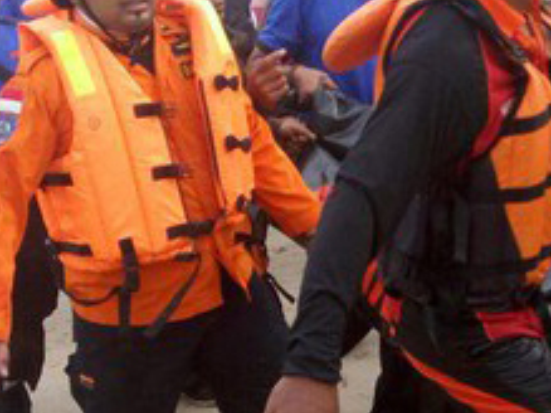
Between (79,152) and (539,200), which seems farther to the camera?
(79,152)

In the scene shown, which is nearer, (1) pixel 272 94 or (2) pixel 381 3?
(2) pixel 381 3

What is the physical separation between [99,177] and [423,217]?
41.7 inches

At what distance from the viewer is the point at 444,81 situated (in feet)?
7.55

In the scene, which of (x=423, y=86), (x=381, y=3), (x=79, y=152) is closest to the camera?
(x=423, y=86)

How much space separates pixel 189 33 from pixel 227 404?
111 centimetres

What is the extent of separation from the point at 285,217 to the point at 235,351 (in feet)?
1.48

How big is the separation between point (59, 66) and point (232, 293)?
0.82 metres

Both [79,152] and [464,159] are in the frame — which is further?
[79,152]

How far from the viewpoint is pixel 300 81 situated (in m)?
4.47

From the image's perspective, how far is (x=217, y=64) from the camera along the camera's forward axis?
341cm

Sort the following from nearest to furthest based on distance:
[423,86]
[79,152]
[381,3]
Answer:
[423,86]
[381,3]
[79,152]

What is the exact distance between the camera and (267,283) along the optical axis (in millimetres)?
3693

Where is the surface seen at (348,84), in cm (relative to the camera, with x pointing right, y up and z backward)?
(31, 51, -490)

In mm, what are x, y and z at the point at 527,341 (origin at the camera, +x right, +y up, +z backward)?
(563, -303, -2588)

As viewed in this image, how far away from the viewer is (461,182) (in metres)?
2.49

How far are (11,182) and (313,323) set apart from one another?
55.8 inches

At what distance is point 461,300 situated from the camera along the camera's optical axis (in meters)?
2.54

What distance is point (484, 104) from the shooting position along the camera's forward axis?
93.1 inches

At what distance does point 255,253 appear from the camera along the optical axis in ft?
11.7

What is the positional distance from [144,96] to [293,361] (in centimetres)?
138

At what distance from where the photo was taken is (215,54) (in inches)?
135

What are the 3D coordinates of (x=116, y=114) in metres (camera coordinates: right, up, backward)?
(-0.42, 0.25, -3.27)
